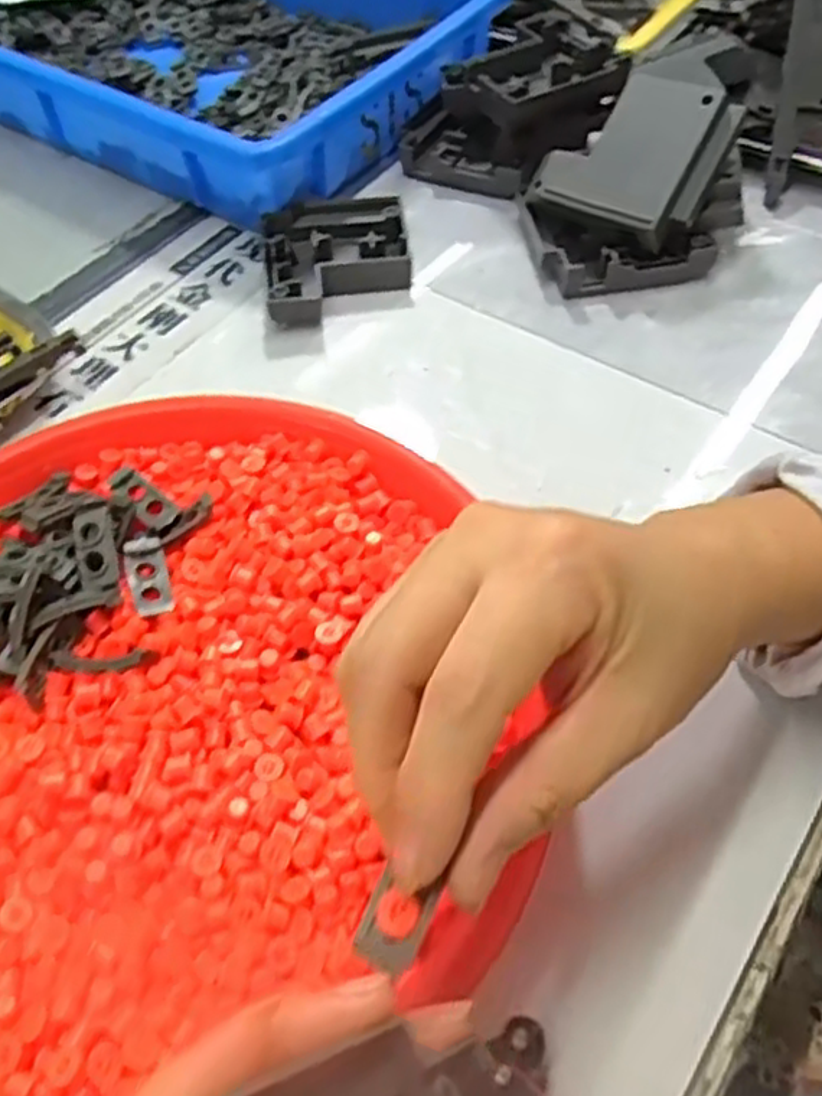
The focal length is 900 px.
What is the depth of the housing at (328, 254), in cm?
46.5
